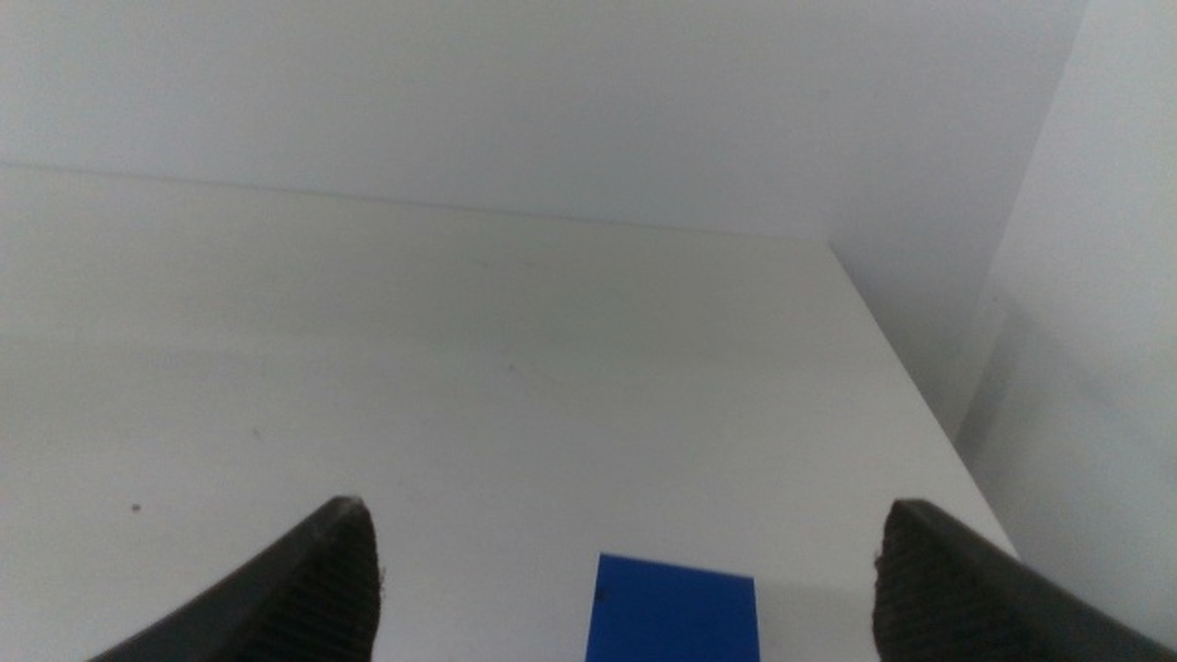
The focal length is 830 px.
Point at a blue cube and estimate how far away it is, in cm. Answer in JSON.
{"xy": [675, 609], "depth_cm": 25.5}
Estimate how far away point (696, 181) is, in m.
0.64
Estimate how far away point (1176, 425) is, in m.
0.47
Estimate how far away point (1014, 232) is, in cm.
64.6
